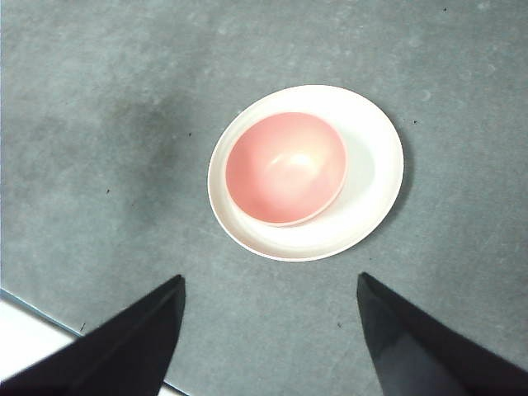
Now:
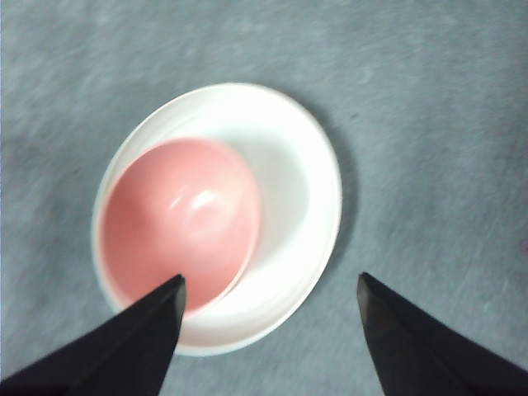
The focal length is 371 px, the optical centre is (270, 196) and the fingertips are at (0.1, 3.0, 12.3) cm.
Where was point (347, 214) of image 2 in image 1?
[404, 187]
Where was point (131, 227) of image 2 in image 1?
[243, 169]
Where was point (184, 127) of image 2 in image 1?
[288, 108]
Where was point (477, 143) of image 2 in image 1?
[505, 152]
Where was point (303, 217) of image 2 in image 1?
[369, 184]
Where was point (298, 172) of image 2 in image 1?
[369, 152]
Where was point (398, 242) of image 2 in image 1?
[440, 210]
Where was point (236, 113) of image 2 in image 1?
[325, 107]
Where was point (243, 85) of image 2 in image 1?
[335, 87]
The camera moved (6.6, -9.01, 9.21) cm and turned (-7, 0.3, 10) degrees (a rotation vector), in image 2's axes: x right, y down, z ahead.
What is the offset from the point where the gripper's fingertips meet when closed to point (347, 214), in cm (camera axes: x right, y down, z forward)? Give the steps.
Same point in image 1: (404, 187)
Lens distortion: small
Corrected for the turn = (404, 187) rotated by (7, -0.3, -10) degrees = (396, 118)
Shift in y = 118 - 214 = -96 px
Pixels from centre = 118 - 196 = -78 px
Depth = (focal length * move down - pixels from centre * move ahead) / shift = (371 * (-9.01) - (-78) * 9.21) / (-96) = (-3342.71 - (-718.38)) / (-96) = -2624.33 / (-96) = 27.3 cm
Right of the camera = (x - centre x) * depth / focal length = (347 - 270) * 27.3 / 371 = 5.7 cm
Down from the camera = (y - centre y) * depth / focal length = (214 - 196) * 27.3 / 371 = 1.3 cm
From the fingertips = (right, down, depth) - fingertips = (5.7, 1.3, 27.3) - (0.1, 3.0, 12.3) = (5.6, -1.7, 15.0) cm
Between the fingers? no
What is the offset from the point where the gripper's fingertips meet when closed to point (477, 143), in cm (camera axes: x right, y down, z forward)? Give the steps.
Same point in image 1: (505, 152)
Lens distortion: small
Corrected for the turn = (505, 152) rotated by (7, -0.3, -10) degrees = (494, 64)
Shift in y = 64 - 143 = -79 px
Pixels from centre = 64 - 196 = -132 px
Depth = (focal length * move down - pixels from centre * move ahead) / shift = (371 * (-9.01) - (-132) * 9.21) / (-79) = (-3342.71 - (-1215.72)) / (-79) = -2126.99 / (-79) = 26.9 cm
Right of the camera ≈ 14.9 cm
Down from the camera ≈ -3.8 cm
From the fingertips = (right, down, depth) - fingertips = (14.9, -3.8, 26.9) - (0.1, 3.0, 12.3) = (14.8, -6.8, 14.6) cm
Between the fingers? no
